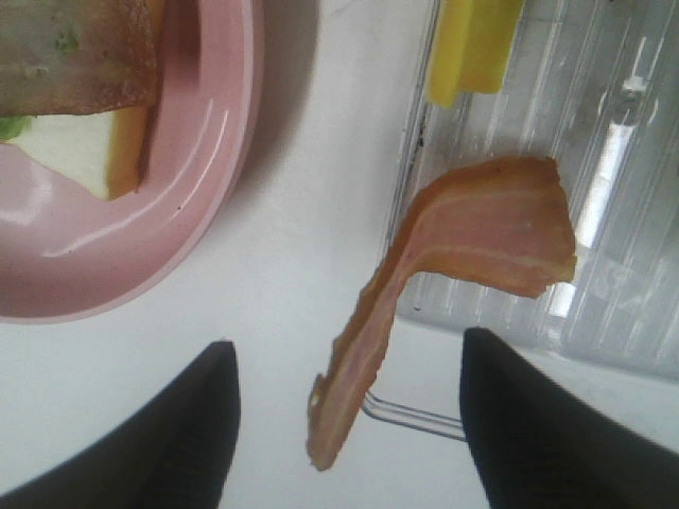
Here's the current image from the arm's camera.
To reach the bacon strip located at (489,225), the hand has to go right.
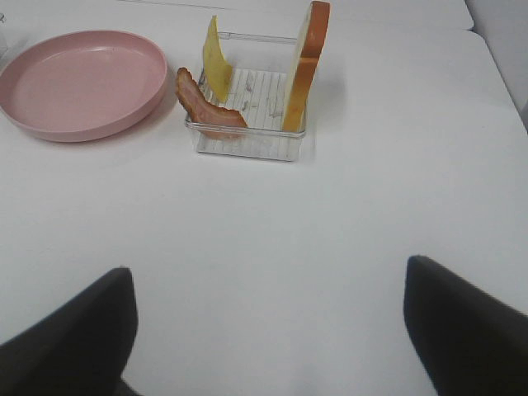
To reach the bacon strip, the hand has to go left.
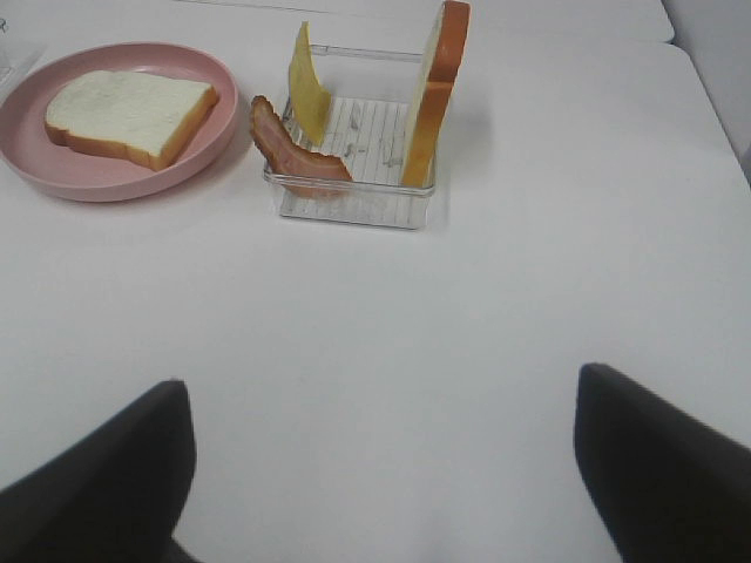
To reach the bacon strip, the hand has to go left.
